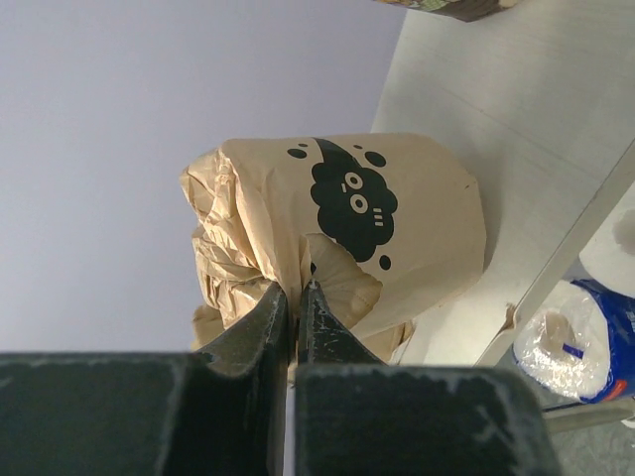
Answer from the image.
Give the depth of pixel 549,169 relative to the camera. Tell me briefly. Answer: About 17.1 centimeters.
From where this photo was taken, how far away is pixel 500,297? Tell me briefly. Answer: 19.6 centimeters, roughly.
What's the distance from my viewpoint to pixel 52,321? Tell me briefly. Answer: 48.5 centimeters.
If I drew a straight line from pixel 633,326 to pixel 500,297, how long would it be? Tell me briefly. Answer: Around 19.9 centimeters, point to point.
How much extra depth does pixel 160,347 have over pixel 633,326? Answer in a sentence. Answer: Depth difference is 24.9 centimeters.
